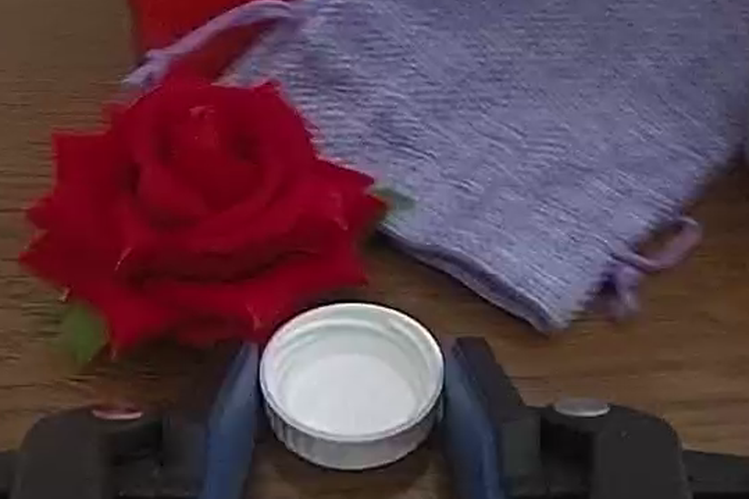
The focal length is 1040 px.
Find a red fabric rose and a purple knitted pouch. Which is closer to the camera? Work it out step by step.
Red fabric rose: pixel (203, 217), depth ~ 17.4 cm
Purple knitted pouch: pixel (574, 3), depth ~ 21.3 cm
Comparison: 17.4 < 21.3
Closer: red fabric rose
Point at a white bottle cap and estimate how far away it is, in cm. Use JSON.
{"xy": [353, 402], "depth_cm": 16.1}
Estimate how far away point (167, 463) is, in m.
0.10
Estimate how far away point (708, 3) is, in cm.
21.2
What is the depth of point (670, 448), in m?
0.09
